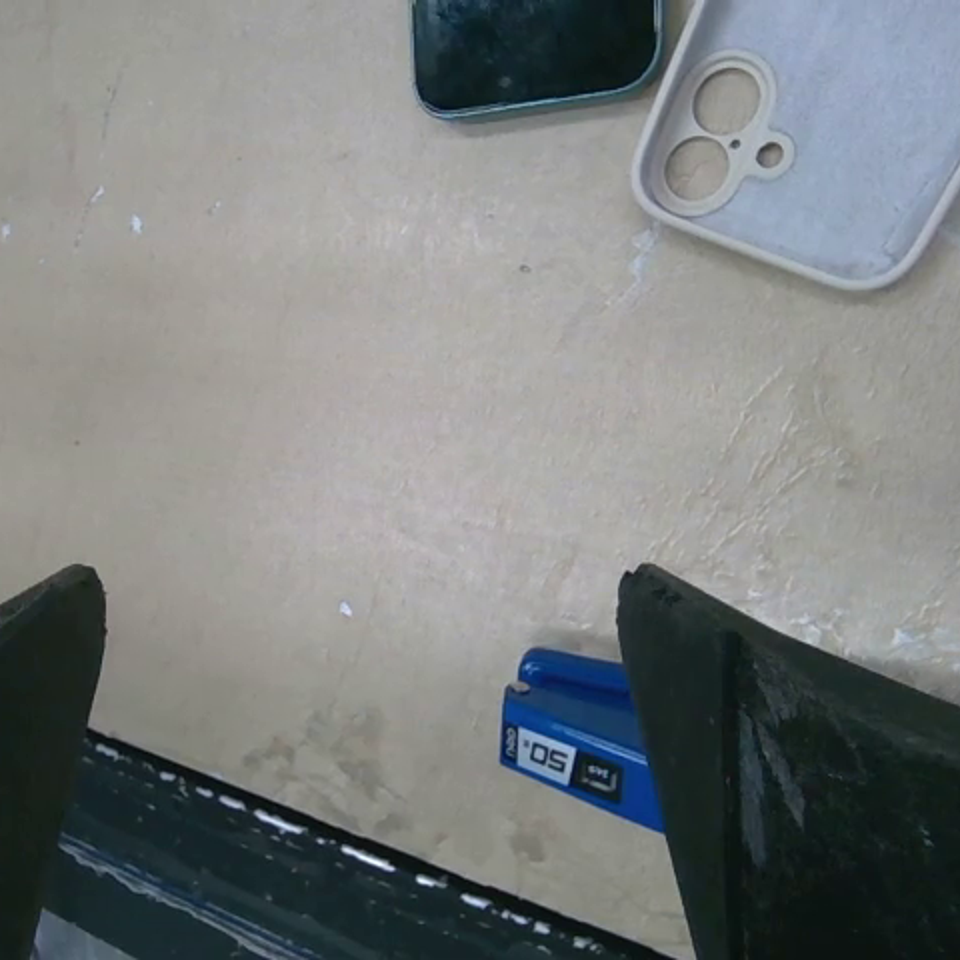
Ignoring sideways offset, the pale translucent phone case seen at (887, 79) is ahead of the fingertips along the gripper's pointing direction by 0.13 meters.
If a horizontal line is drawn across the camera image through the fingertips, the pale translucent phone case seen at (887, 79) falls above it.
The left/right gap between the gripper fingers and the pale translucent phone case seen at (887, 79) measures 0.13 meters right.
